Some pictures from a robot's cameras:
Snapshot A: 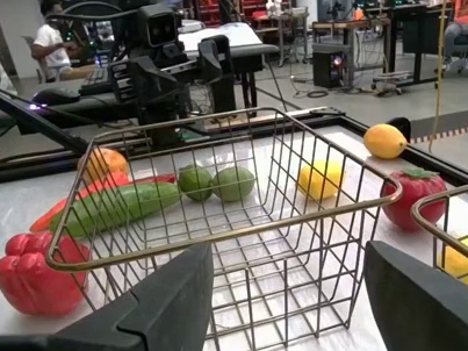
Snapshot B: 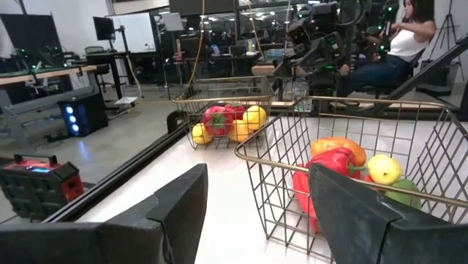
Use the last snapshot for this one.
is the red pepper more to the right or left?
right
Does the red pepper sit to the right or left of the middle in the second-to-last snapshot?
left
